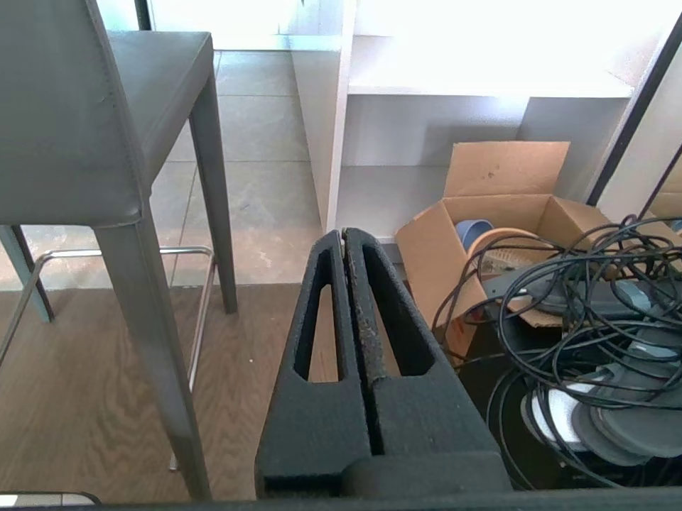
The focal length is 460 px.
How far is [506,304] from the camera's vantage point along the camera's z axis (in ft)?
2.006

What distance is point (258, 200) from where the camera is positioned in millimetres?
1279

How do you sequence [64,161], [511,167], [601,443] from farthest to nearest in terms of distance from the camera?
[511,167] > [601,443] > [64,161]

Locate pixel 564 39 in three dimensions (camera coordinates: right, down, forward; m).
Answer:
(0.478, -0.465, 1.013)

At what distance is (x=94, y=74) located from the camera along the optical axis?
0.268m

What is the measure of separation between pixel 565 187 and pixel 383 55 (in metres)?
0.514

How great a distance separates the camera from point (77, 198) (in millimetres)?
311

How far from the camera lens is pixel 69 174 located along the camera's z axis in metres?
0.299

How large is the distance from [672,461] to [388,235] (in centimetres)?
70.2

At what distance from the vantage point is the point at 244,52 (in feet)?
7.225

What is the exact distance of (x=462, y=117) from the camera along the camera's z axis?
1236 mm

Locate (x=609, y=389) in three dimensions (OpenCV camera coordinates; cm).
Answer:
(29.1, 14.7, 51.6)

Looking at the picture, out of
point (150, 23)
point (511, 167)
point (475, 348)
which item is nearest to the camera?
point (475, 348)

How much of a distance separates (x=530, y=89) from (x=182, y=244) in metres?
0.828

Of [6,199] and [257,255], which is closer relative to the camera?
[6,199]

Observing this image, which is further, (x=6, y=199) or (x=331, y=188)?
(x=331, y=188)

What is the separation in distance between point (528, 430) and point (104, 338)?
2.514 feet

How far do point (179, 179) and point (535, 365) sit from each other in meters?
1.113

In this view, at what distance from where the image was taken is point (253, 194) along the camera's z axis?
4.271 ft

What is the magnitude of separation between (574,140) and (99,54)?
1.027m

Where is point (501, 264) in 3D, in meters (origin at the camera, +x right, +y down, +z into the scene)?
(0.308, 0.017, 0.905)

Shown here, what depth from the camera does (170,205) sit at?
1232 mm

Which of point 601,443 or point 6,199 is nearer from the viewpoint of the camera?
point 6,199
